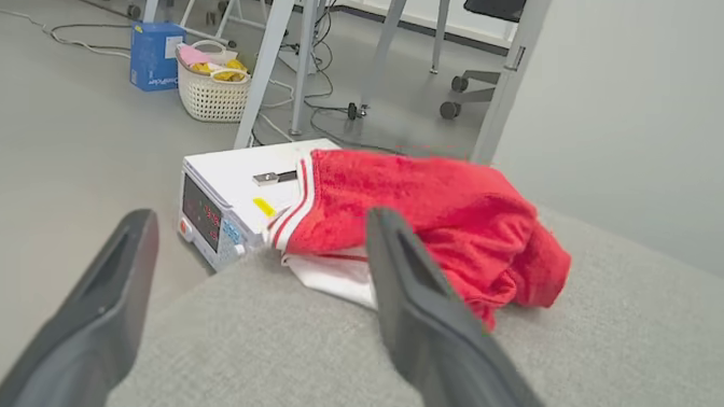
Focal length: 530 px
Query: Assess if point (412, 56) is at a larger distance from the camera than point (570, 111). (Y/N)
Result: Y
Query: How far into the scene is point (671, 267), counting from the camera? [centimetres] Digits only.
Result: 50.4
Query: Please tell me the depth of point (26, 227) as seen from the camera. [centimetres] Digits only.
Result: 86.2
Query: I'd like the distance from the camera to point (148, 71). [centimetres] Digits only.
Result: 152.4
Query: How far back from the lens is point (216, 11)? [centimetres] Digits only.
Result: 240.1
